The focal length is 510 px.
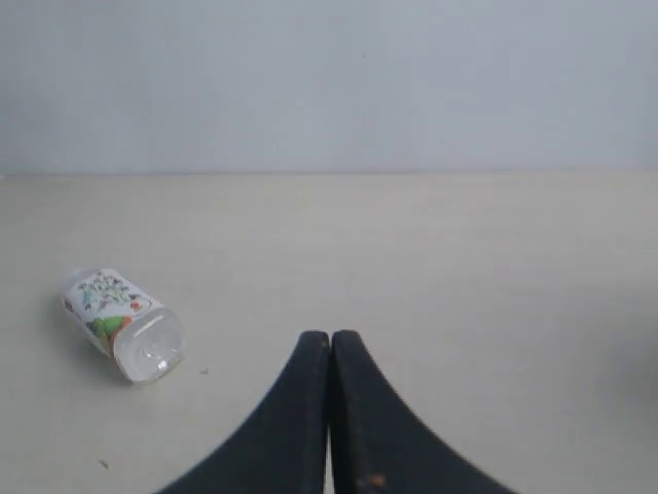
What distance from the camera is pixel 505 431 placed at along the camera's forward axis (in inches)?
14.87

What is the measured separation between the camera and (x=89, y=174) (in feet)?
3.06

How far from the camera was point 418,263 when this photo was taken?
0.56m

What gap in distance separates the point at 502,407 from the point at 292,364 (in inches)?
13.66

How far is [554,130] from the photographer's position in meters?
0.65

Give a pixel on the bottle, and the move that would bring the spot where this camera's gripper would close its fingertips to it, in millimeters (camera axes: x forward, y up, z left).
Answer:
(121, 324), offset (336, -54, 185)

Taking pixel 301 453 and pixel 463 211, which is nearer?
pixel 301 453

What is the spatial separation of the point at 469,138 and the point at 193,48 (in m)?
0.41

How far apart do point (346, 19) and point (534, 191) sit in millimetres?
319

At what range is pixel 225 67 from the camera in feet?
2.38

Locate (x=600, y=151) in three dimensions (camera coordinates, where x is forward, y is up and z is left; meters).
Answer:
(0.645, 0.095, -0.345)

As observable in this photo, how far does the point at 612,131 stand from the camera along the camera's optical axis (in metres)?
0.63

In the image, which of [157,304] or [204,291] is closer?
[157,304]

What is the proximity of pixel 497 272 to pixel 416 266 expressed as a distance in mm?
83

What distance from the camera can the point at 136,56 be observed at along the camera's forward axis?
757 millimetres

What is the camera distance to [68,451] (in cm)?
42.8

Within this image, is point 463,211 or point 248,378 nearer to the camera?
point 248,378

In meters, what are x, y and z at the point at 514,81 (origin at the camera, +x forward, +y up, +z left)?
(0.624, 0.177, -0.229)
